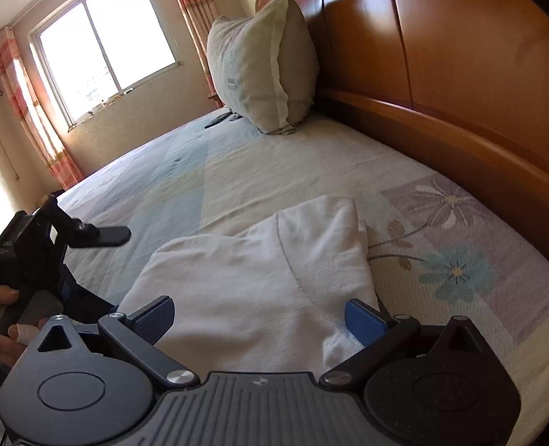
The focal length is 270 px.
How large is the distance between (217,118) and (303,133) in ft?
2.35

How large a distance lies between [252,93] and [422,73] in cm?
41.4

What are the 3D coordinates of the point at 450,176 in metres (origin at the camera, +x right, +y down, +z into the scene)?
(0.224, -0.062, 0.284)

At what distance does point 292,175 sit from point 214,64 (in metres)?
0.65

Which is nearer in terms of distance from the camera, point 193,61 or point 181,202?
point 181,202

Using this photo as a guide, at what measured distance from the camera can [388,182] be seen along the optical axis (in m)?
0.31

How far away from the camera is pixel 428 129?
0.927 ft

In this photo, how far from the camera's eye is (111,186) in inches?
31.52

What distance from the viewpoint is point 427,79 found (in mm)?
262

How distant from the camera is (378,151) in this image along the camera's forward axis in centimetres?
39.3

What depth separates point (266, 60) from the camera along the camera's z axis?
0.51 m

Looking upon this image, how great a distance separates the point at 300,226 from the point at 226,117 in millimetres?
996

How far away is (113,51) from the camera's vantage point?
1867 millimetres

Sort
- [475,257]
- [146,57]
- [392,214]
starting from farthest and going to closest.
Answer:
[146,57] → [392,214] → [475,257]

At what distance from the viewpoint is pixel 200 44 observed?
1.86 m

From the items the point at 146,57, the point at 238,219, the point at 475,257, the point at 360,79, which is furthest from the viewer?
the point at 146,57

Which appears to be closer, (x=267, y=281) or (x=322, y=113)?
(x=267, y=281)

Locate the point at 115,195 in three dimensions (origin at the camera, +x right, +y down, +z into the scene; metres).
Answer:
(-0.465, -0.087, 0.684)

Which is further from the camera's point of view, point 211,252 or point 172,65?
point 172,65

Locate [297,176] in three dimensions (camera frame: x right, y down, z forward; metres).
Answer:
(0.035, -0.069, 0.397)

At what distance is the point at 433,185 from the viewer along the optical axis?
0.914 feet

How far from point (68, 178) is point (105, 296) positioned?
2.62m

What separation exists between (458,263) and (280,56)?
1.661ft
